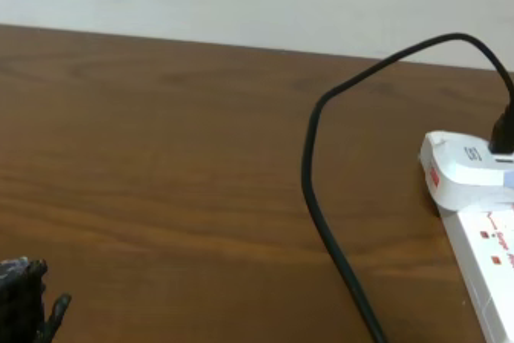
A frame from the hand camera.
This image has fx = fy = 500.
- Measure how far the white adapter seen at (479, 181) is from the gripper's fingertips.
- Approx. 26.9 cm
